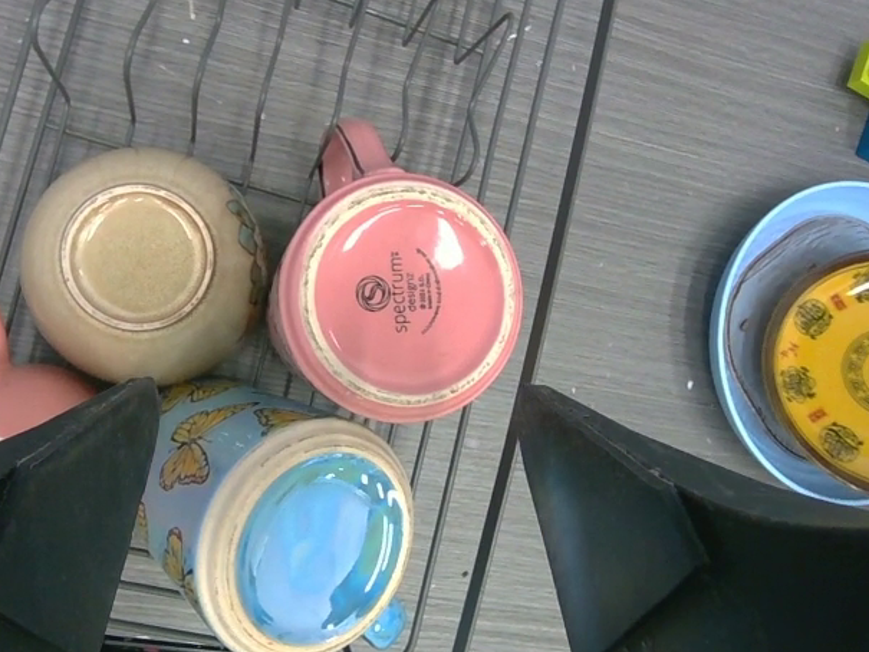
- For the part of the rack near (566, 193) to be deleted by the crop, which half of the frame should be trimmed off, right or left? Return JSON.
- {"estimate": "right"}
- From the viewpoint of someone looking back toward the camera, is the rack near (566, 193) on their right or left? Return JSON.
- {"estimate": "left"}
